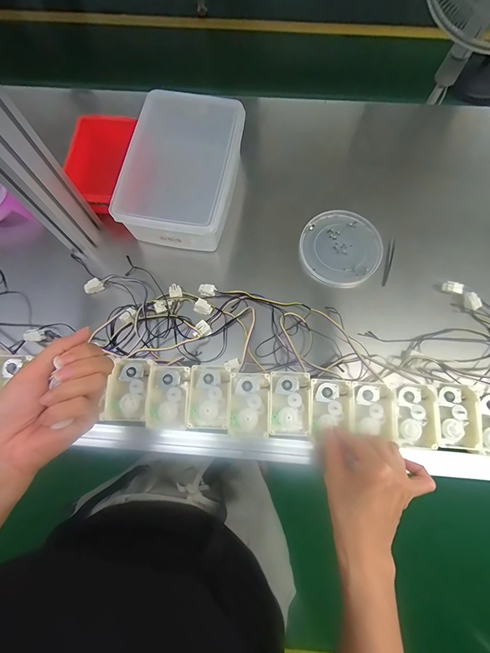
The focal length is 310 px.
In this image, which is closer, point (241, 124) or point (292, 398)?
point (292, 398)

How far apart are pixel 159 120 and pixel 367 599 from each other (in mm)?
751

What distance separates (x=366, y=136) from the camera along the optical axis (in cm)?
80.3

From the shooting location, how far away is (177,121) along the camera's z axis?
1.968ft

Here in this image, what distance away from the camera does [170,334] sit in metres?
0.587

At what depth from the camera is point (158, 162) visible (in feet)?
1.995

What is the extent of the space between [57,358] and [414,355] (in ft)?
1.751

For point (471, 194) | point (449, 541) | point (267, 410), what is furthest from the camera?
point (471, 194)

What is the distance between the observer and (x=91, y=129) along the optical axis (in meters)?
0.643

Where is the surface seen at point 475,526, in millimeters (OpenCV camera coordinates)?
(425, 369, 572)

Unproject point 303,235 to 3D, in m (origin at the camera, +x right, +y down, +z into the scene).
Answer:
(0.118, -0.184, 0.628)

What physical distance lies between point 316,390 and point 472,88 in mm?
2012

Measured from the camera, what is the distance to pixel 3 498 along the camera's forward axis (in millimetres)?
240

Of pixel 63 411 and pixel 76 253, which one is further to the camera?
pixel 76 253

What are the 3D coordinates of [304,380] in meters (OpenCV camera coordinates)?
(0.078, 0.070, 0.408)

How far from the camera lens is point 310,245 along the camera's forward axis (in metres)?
0.625

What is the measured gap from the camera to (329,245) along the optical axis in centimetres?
62.3

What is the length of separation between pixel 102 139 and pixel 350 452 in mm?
759

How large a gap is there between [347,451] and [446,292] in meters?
0.445

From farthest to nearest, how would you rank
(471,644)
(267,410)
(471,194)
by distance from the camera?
(471,194) → (471,644) → (267,410)

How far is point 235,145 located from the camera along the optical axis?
1.904ft

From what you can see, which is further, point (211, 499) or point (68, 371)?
point (211, 499)

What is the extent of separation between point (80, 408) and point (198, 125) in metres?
0.591
